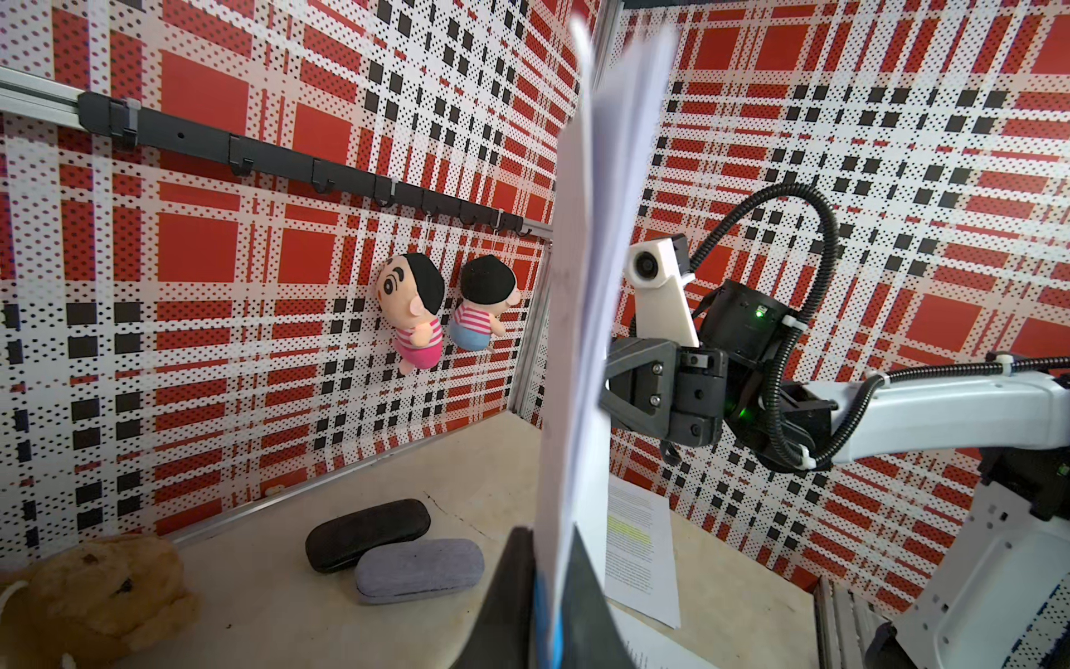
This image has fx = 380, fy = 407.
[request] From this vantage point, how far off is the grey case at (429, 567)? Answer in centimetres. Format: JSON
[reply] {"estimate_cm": 48}
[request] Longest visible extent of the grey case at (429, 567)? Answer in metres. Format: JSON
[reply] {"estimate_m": 0.16}
